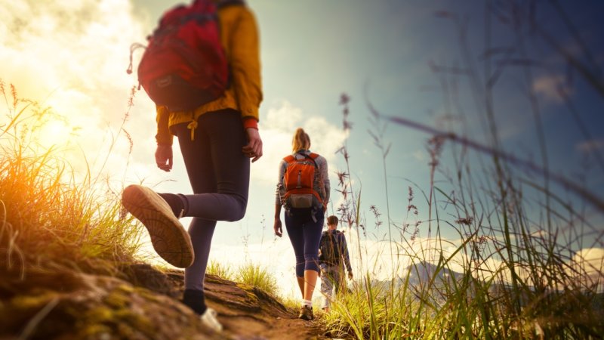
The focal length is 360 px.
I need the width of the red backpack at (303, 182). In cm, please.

29.6 cm.

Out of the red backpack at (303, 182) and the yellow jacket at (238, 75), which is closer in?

The yellow jacket.

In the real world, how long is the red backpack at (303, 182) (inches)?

16.7 in.

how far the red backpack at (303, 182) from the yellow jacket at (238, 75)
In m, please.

1.450 m.

